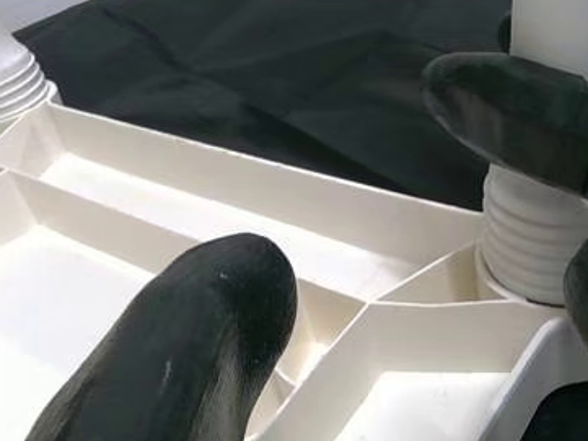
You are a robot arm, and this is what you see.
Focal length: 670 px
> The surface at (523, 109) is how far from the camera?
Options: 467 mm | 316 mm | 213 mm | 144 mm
144 mm
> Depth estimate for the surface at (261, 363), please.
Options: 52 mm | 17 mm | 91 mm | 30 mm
91 mm
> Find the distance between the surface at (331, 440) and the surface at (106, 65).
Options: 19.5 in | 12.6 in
12.6 in
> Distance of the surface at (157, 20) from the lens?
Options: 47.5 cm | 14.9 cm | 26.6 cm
47.5 cm
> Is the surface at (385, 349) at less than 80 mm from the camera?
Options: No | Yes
No
